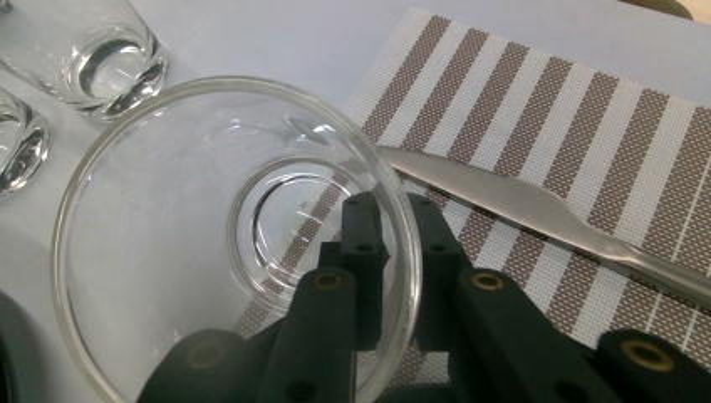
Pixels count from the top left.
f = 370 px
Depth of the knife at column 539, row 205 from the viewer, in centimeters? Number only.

16.3

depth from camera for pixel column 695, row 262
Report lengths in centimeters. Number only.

14.8

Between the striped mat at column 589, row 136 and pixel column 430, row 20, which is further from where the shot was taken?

pixel column 430, row 20

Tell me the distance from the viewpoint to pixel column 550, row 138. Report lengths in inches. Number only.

6.8

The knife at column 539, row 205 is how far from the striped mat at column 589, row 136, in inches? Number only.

1.7

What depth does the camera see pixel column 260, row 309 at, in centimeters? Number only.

16.1

